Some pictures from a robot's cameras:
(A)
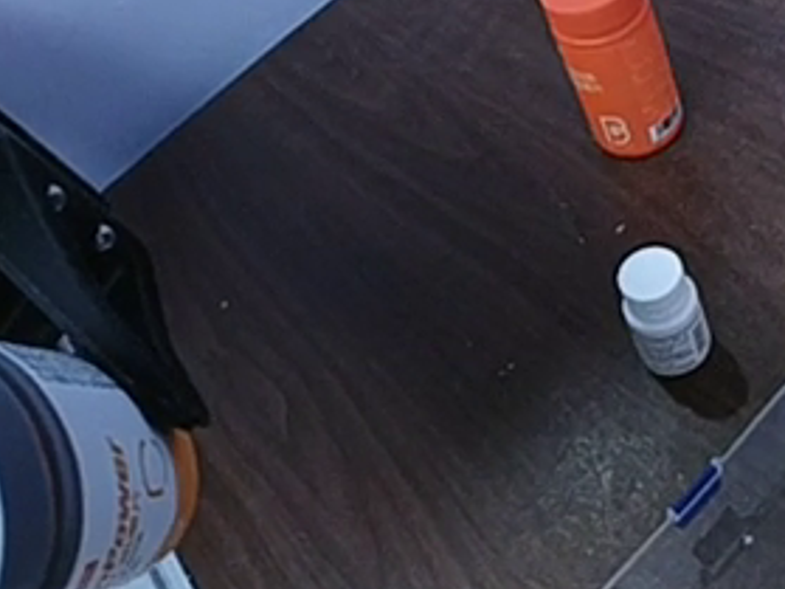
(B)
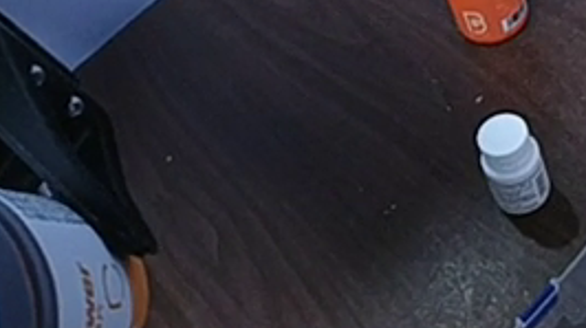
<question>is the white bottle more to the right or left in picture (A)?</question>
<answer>right</answer>
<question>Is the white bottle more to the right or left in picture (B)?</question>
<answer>right</answer>
